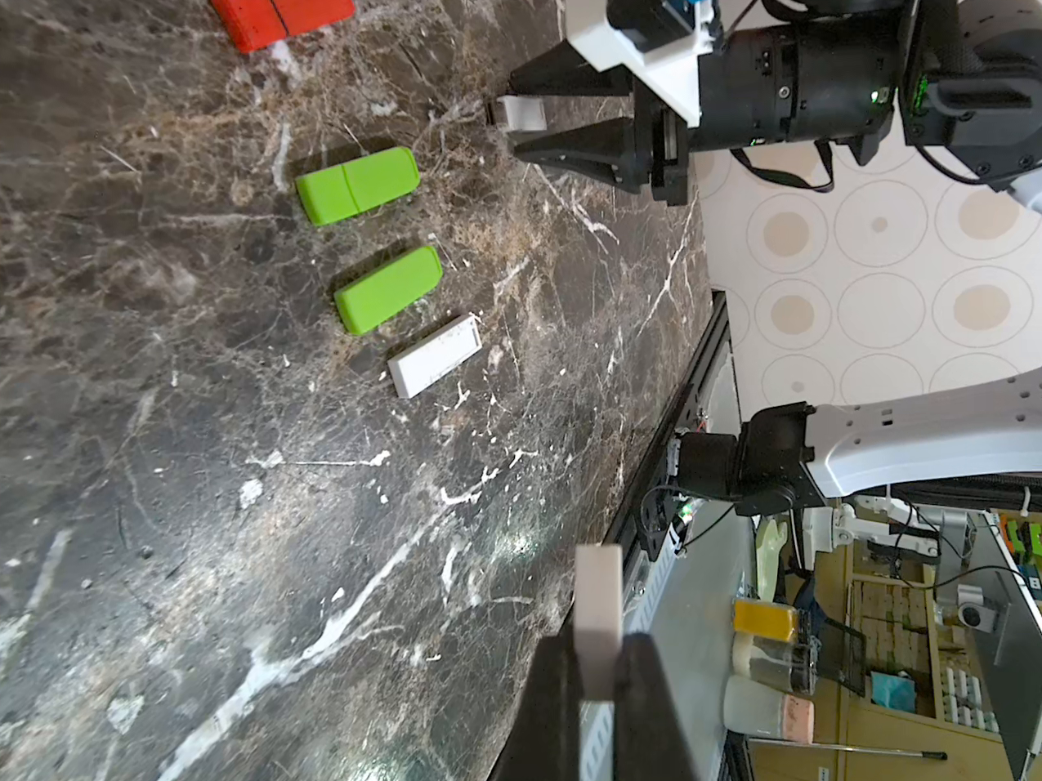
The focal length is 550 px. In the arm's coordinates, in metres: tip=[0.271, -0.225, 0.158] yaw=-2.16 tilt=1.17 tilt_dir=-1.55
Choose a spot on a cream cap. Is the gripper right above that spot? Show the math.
Cream cap: pixel (598, 593)
Where the gripper would land: (148, 555)
Error right in the picture ≈ -0.005 m (measured in the arm's xy plane; from this camera angle, the point appears right of the landing spot)
Error up in the picture ≈ 0.013 m (measured in the arm's xy plane; from this camera angle, the point appears below the landing spot)
Picture right, in the arm's axes = (cos(yaw), sin(yaw)) = (cos(-2.16), sin(-2.16)) = (-0.556, -0.831)
Picture up, in the arm's axes = (-sin(yaw), cos(yaw)) = (0.831, -0.556)
Move = error right × picture right + error up × picture up = -0.005 × (-0.556, -0.831) + 0.013 × (0.831, -0.556) = (0.014, -0.003) m
Target = tip + move = (0.271, -0.225) + (0.014, -0.003) = (0.285, -0.228) m
Length of the move = √(0.014² + (-0.003)²) = 0.014 m
Lined up (within 0.02 m)? 0.014 < 0.02, so yes
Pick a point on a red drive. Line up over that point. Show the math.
Red drive: pixel (282, 7)
Where the gripper would land: (148, 555)
Error right in the picture ≈ 0.025 m
Error up in the picture ≈ 0.173 m
Picture right, in the arm's axes = (cos(yaw), sin(yaw)) = (cos(-2.16), sin(-2.16)) = (-0.556, -0.831)
Picture up, in the arm's axes = (-sin(yaw), cos(yaw)) = (0.831, -0.556)
Move = error right × picture right + error up × picture up = 0.025 × (-0.556, -0.831) + 0.173 × (0.831, -0.556) = (0.130, -0.117) m
Target = tip + move = (0.271, -0.225) + (0.130, -0.117) = (0.401, -0.342) m
Length of the move = √(0.130² + (-0.117)²) = 0.175 m
Lined up to begin with (within 0.02 m)? 0.175 ≥ 0.02, so no
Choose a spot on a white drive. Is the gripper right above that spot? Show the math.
White drive: pixel (432, 368)
Where the gripper would land: (148, 555)
Error right in the picture ≈ 0.108 m
Error up in the picture ≈ 0.058 m
Picture right, in the arm's axes = (cos(yaw), sin(yaw)) = (cos(-2.16), sin(-2.16)) = (-0.556, -0.831)
Picture up, in the arm's axes = (-sin(yaw), cos(yaw)) = (0.831, -0.556)
Move = error right × picture right + error up × picture up = 0.108 × (-0.556, -0.831) + 0.058 × (0.831, -0.556) = (-0.012, -0.122) m
Target = tip + move = (0.271, -0.225) + (-0.012, -0.122) = (0.259, -0.347) m
Length of the move = √((-0.012)² + (-0.122)²) = 0.123 m
Lined up (within 0.02 m)? 0.123 ≥ 0.02, so no
